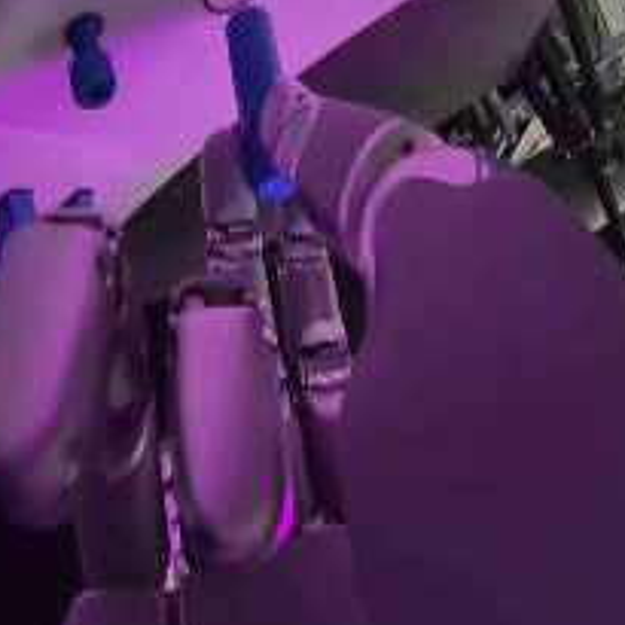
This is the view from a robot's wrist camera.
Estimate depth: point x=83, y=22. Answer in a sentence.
Looking through the camera, point x=83, y=22 is about 10.1 cm away.
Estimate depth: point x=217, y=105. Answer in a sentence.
Looking through the camera, point x=217, y=105 is about 20.4 cm away.
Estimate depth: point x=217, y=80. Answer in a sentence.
Looking through the camera, point x=217, y=80 is about 18.2 cm away.
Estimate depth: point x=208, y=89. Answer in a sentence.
Looking through the camera, point x=208, y=89 is about 18.4 cm away.
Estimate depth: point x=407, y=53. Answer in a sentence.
Looking through the camera, point x=407, y=53 is about 27.8 cm away.
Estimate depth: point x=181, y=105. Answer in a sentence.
Looking through the camera, point x=181, y=105 is about 18.3 cm away.
